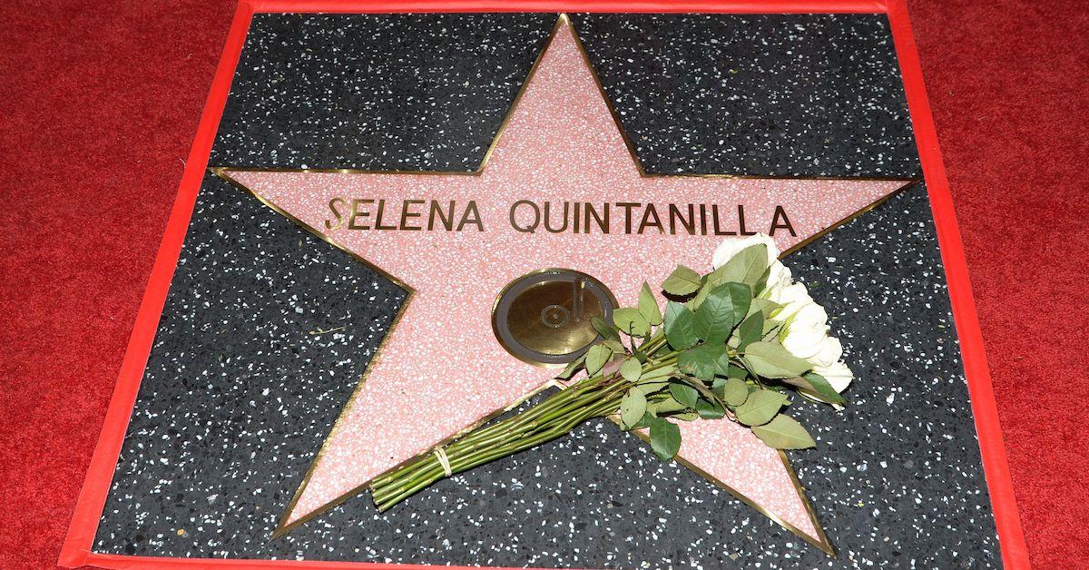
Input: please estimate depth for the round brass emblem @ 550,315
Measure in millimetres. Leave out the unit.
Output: 1396
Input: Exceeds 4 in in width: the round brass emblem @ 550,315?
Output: yes
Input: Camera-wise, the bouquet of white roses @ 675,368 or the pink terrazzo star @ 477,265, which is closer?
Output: bouquet of white roses
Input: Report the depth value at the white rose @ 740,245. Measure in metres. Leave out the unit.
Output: 1.198
